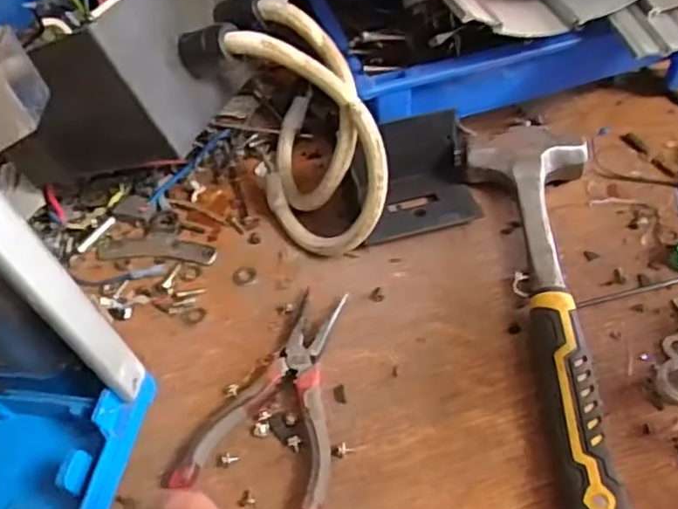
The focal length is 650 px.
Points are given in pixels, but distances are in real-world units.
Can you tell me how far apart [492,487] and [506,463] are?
18mm

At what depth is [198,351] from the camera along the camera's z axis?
439 mm

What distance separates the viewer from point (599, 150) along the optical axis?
1.720ft

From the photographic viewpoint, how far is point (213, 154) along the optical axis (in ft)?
1.771

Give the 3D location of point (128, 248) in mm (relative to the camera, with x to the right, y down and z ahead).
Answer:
(-151, -3, 491)

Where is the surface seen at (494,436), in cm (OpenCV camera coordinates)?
(9.5, 11.2, 38.3)

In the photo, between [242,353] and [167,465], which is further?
[242,353]

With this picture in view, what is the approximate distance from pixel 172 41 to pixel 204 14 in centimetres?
3.9

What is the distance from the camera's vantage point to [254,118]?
1.885ft

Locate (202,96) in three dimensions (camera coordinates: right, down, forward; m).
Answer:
(-0.084, -0.098, 0.428)

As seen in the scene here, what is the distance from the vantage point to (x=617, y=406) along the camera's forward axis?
1.261 feet

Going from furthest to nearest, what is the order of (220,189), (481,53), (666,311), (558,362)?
1. (220,189)
2. (481,53)
3. (666,311)
4. (558,362)

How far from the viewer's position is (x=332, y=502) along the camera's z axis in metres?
0.370

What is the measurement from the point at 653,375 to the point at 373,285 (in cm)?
19.5

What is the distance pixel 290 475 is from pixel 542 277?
20.9cm

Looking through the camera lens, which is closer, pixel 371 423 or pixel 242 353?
pixel 371 423

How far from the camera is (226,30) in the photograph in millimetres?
406

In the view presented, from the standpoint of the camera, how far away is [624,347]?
1.338ft

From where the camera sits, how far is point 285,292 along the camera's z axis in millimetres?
464

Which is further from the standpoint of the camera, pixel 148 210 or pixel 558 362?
pixel 148 210

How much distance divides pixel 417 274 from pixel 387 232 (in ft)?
0.136

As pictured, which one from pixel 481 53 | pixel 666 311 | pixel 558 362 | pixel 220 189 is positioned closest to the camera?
pixel 558 362

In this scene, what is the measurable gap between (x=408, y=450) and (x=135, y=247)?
25.1 cm
